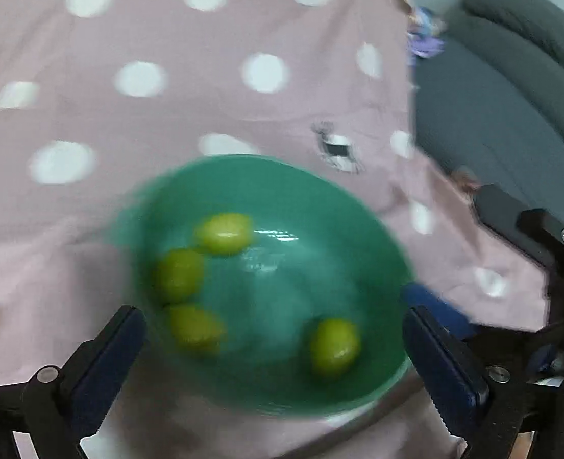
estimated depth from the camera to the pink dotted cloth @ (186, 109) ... 40 cm.
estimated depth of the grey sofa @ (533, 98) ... 54 cm.
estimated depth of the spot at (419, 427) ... 20 cm.
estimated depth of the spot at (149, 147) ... 33 cm.
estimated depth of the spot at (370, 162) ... 52 cm.
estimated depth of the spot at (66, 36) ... 32 cm.
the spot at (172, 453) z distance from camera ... 14 cm.
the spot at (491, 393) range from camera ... 6 cm.
